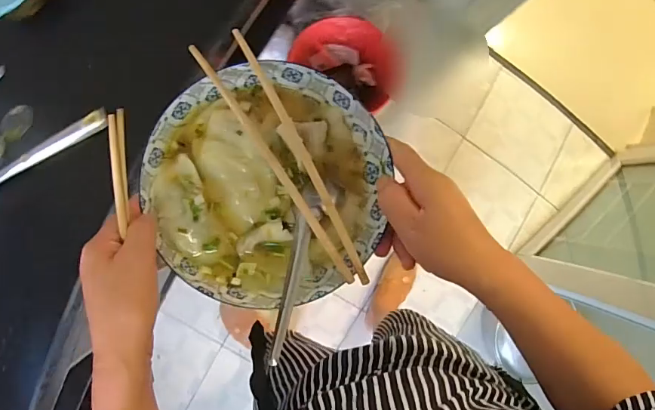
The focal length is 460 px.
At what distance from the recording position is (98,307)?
294mm

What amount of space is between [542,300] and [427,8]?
39.61 inches

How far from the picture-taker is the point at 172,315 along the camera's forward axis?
1.252 m

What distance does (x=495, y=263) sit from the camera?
331 millimetres

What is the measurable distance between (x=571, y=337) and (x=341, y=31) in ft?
3.149

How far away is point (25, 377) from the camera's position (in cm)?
47.1

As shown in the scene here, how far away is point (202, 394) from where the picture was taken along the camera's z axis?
48.97 inches

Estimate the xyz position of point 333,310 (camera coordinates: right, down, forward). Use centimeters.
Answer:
(1.7, 30.0, 130.0)

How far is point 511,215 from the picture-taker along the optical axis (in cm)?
133.2

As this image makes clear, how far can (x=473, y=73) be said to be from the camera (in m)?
1.305

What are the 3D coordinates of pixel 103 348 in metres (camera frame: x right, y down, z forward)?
(-0.156, 0.095, 0.283)

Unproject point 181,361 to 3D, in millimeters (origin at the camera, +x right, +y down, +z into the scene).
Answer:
(-424, 446, 1239)

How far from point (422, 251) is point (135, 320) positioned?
21.6 cm

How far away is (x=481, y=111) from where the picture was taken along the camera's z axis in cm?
132.2

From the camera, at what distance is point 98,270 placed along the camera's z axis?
0.301 m
